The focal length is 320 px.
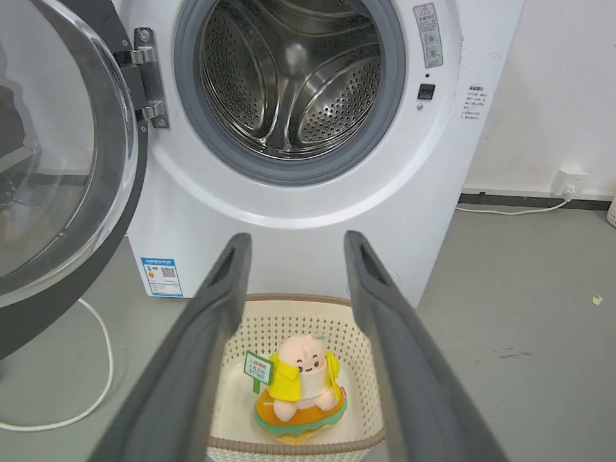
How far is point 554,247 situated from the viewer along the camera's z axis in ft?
3.191

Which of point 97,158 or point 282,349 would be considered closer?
point 97,158

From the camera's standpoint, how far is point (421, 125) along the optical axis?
1.603 ft

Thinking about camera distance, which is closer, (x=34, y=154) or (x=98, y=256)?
(x=34, y=154)

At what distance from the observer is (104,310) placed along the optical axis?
2.277 ft

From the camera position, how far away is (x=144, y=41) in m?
0.423

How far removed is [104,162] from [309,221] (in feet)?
1.096

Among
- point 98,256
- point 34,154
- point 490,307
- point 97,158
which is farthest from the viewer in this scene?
point 490,307

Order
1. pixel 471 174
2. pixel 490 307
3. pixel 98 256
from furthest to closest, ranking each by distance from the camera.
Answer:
pixel 471 174 > pixel 490 307 > pixel 98 256

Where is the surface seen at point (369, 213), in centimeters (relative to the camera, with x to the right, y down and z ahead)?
(10.8, -3.0, 56.1)

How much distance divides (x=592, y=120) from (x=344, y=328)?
110.5 cm

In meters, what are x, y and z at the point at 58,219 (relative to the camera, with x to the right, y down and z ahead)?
(-0.285, -0.013, 0.347)

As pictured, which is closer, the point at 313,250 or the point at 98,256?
the point at 98,256

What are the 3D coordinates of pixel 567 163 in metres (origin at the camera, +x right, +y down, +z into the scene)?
(0.911, -0.238, 1.074)

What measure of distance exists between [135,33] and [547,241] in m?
1.207

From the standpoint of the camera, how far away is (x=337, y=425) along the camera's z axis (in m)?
0.500

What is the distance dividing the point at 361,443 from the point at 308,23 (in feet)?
2.575

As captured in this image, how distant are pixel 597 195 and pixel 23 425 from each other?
1.751m

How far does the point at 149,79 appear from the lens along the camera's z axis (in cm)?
44.6

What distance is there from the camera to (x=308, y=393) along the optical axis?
1.518 feet

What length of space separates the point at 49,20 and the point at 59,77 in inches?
2.11

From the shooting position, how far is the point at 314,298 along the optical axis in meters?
0.553

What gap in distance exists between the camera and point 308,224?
1.906ft
